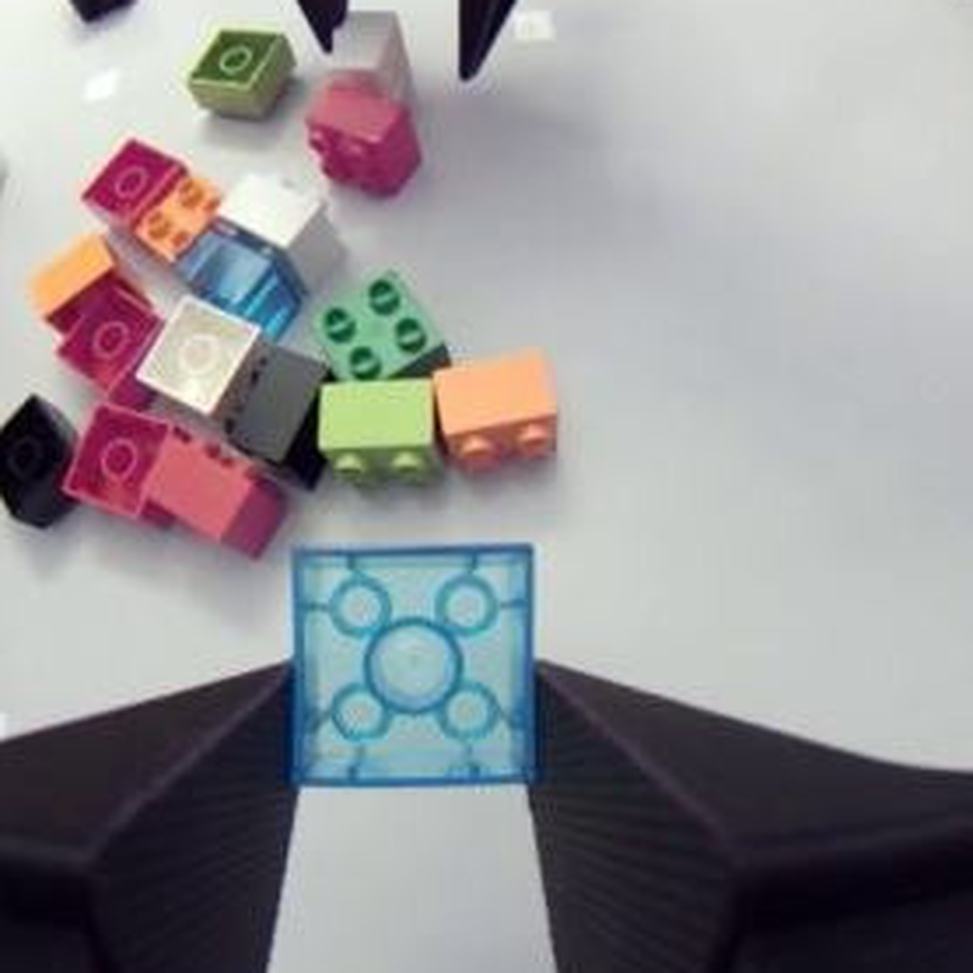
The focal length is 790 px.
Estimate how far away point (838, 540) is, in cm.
21.5
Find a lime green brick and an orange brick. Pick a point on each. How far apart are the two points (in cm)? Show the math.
Lime green brick: at (379, 418), depth ≈ 21.5 cm
Orange brick: at (495, 393), depth ≈ 21.1 cm
Gap in the image plane ≈ 3.2 cm
Depth gap = 21.5 − 21.1 = 0.4 cm
Total distance = √(gap in the image plane² + depth gap²) = √(3.2² + 0.4²) = 3.2 cm
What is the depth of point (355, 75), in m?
0.257
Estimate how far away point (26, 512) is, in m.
0.238
